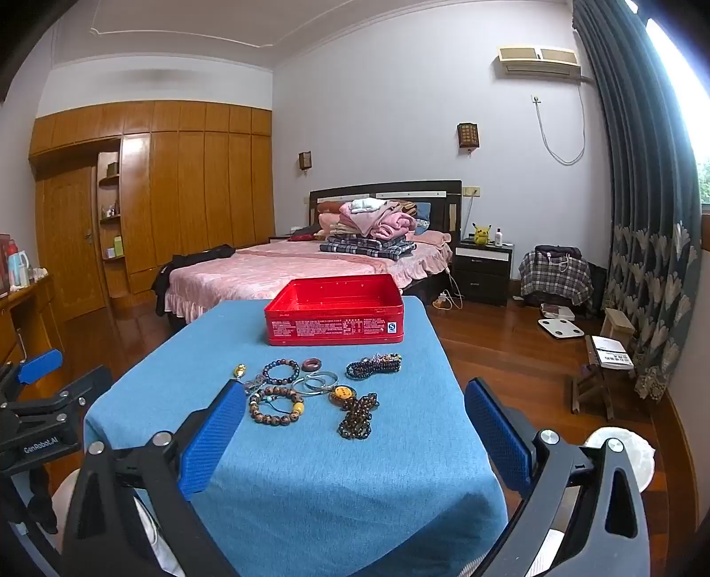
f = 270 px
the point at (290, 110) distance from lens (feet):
10
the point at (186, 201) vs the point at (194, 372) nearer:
point at (194, 372)
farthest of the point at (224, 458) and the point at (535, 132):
point at (535, 132)
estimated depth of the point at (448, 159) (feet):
7
